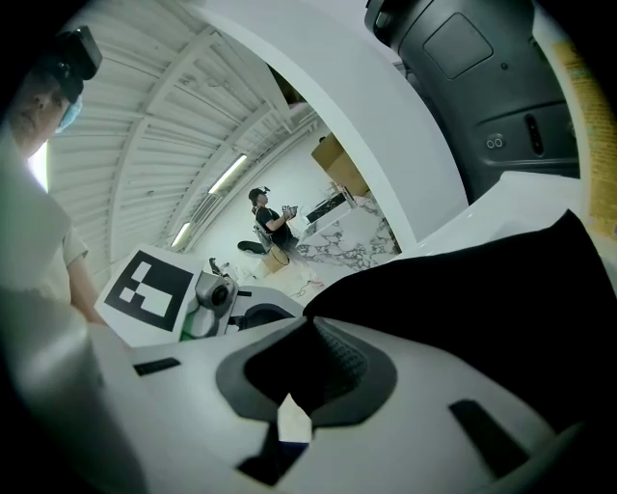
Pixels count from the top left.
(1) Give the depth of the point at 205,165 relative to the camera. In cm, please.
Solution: 238.4 centimeters, roughly.
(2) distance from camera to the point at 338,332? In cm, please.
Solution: 8.5 centimeters.
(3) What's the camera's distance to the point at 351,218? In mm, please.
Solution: It's roughly 687 millimeters from the lens.
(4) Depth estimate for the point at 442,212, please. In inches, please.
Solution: Somewhere near 14.0 inches.
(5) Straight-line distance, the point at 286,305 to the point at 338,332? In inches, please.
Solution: roughly 3.2 inches
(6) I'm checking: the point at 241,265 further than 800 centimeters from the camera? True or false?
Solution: False.
